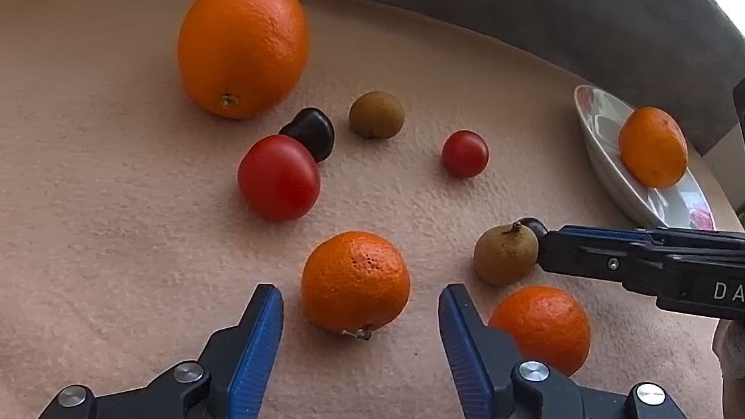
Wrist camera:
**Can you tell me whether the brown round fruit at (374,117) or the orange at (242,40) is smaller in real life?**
the brown round fruit

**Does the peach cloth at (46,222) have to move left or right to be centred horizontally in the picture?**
right

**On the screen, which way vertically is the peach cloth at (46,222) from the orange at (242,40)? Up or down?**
down

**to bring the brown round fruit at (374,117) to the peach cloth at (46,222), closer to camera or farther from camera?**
closer

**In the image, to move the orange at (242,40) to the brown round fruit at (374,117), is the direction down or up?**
down

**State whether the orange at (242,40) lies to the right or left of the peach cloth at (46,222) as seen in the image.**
right

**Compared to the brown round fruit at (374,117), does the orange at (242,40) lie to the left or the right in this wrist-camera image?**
left

